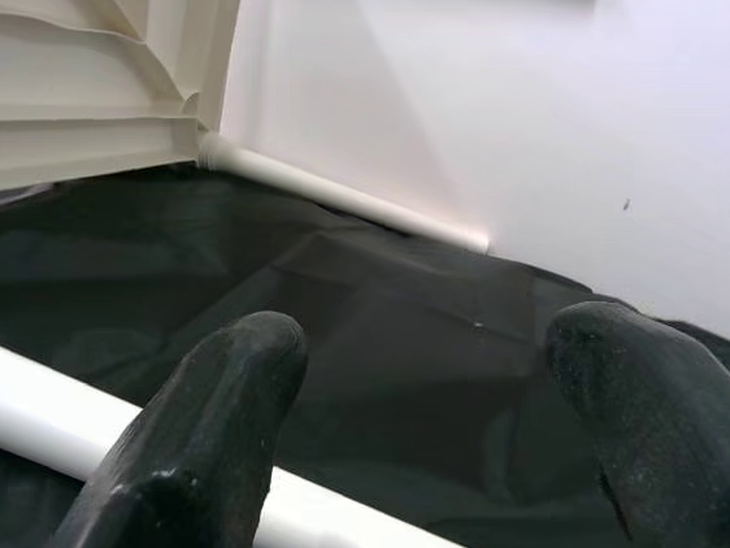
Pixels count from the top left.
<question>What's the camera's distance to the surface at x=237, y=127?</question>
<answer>73.0 centimeters</answer>
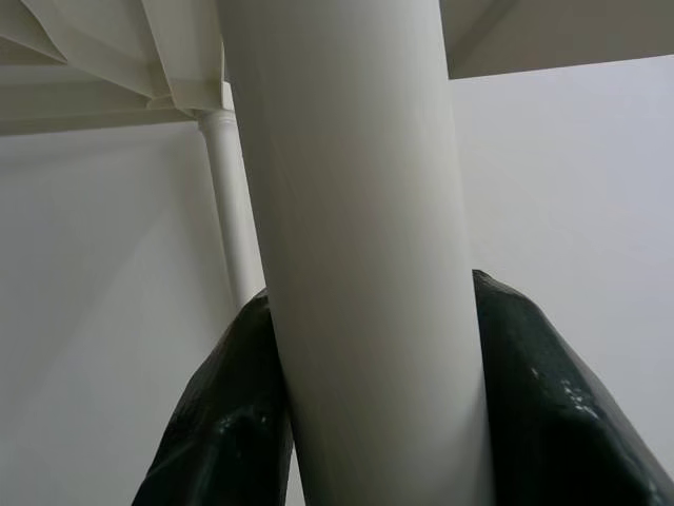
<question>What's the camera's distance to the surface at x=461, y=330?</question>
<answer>6.3 centimeters</answer>
